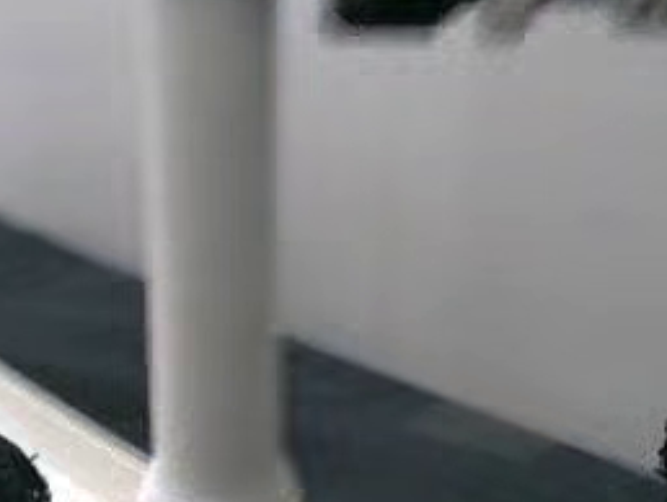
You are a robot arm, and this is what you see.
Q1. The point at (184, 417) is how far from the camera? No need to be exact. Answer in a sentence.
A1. The range from the camera to the point at (184, 417) is 34 cm.

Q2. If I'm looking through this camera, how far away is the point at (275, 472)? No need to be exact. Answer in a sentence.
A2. From where the picture was taken, the point at (275, 472) is about 35 cm away.

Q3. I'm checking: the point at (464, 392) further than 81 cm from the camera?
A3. Nope

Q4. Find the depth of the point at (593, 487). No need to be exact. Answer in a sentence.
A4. From the lens, the point at (593, 487) is about 49 cm away.

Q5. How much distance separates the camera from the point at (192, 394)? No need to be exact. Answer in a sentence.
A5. The point at (192, 394) lies at roughly 33 cm from the camera.

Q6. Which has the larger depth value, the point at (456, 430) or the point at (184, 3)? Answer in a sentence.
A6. Seen from the camera, of the point at (456, 430) and the point at (184, 3) the further one is the point at (456, 430).

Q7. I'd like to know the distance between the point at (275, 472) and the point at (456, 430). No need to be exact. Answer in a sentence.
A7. The straight-line distance between the point at (275, 472) and the point at (456, 430) is 20 cm.

